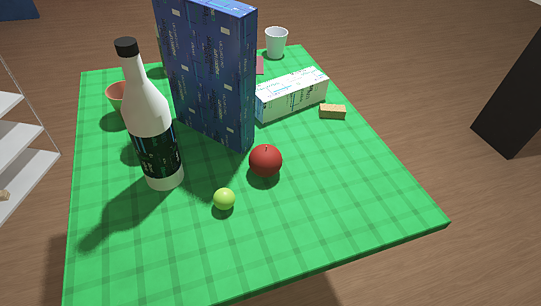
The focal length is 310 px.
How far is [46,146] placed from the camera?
5.841ft

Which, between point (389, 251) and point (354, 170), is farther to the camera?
point (389, 251)

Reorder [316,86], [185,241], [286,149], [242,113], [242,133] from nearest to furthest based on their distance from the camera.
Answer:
[185,241] < [242,113] < [242,133] < [286,149] < [316,86]

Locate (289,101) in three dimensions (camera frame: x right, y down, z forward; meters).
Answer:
(0.049, -0.132, 0.787)

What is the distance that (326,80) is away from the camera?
82.0 cm

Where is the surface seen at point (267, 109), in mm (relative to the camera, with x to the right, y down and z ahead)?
(-7, -107, 757)

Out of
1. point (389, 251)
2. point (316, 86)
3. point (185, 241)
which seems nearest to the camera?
point (185, 241)

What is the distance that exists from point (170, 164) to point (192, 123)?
7.20 inches

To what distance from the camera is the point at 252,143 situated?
0.735 m

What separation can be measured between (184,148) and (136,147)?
171mm

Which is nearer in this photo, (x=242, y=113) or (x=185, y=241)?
(x=185, y=241)

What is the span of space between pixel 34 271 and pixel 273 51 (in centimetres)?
133.1

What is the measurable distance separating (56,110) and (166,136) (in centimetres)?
190.7

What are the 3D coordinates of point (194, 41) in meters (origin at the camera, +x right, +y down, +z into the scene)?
(-0.139, -0.206, 0.568)

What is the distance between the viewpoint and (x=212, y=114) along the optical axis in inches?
26.64

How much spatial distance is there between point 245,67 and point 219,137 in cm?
20.8

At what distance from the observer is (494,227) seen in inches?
62.18

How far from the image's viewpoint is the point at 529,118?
1.747 metres

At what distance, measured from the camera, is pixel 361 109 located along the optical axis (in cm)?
218.7

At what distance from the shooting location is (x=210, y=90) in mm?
631

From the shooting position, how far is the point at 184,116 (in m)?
0.746

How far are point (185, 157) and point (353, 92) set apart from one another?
6.182 feet

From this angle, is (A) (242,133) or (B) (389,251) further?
(B) (389,251)
